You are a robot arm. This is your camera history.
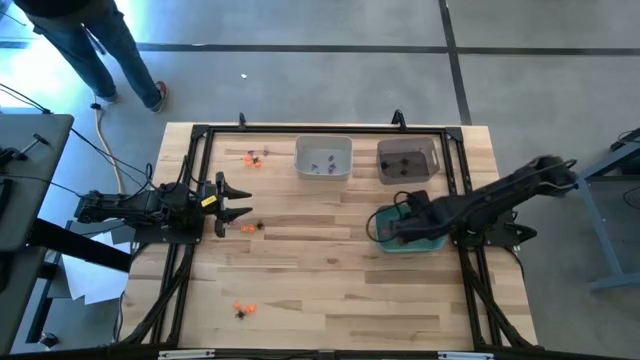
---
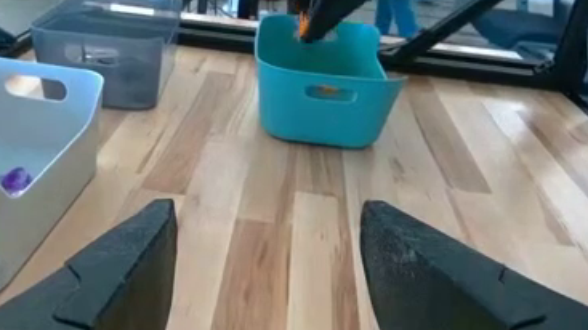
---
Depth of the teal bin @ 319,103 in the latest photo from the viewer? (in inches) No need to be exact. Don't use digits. nineteen inches
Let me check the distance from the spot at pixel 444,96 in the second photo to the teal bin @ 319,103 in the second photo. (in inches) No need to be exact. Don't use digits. ten inches
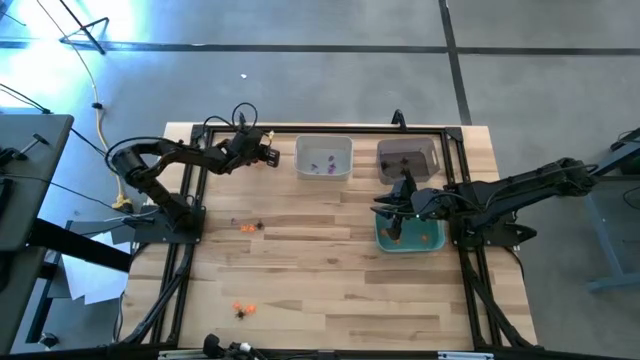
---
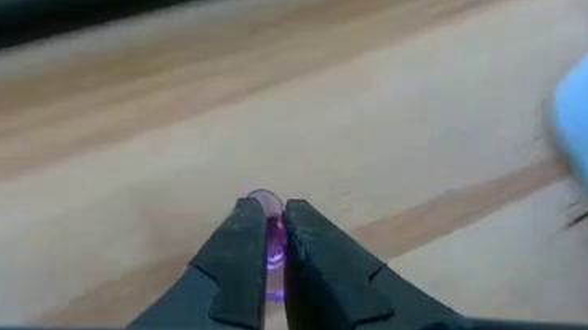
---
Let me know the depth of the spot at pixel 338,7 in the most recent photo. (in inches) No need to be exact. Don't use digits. seven inches
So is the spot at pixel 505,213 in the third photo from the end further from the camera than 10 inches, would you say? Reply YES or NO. YES
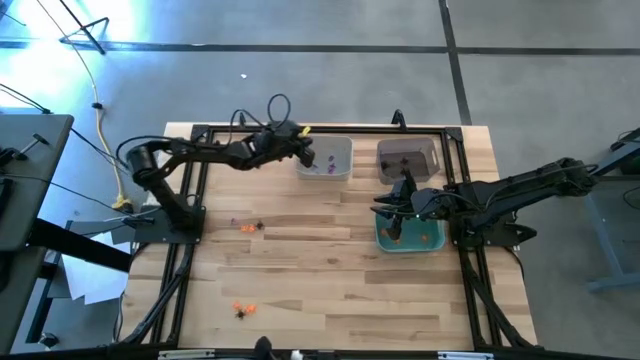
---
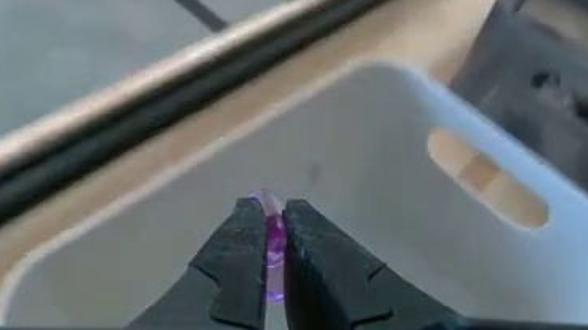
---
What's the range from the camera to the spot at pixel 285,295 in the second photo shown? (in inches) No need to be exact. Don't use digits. thirteen inches
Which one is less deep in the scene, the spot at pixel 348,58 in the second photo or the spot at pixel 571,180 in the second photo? the spot at pixel 571,180 in the second photo
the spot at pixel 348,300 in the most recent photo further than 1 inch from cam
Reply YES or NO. YES
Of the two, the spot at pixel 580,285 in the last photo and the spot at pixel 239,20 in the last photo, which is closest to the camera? the spot at pixel 580,285 in the last photo
